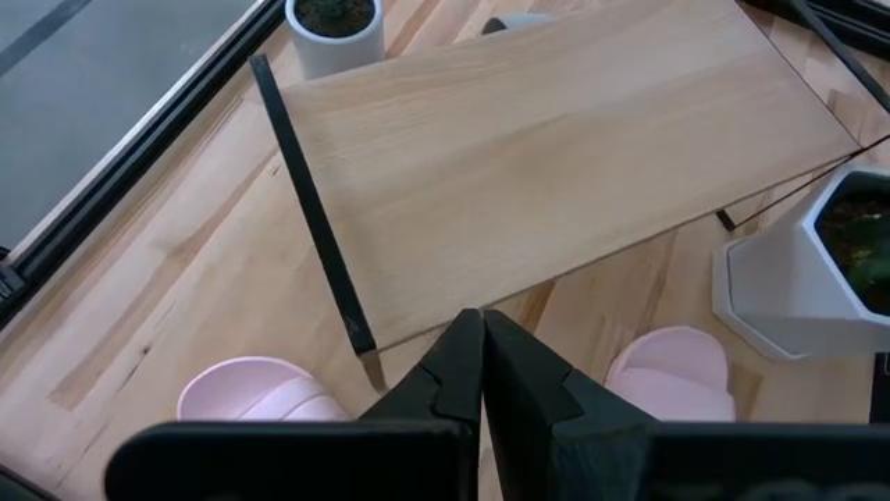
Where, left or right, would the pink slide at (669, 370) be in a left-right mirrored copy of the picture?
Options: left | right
left
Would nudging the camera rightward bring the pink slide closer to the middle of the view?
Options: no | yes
yes
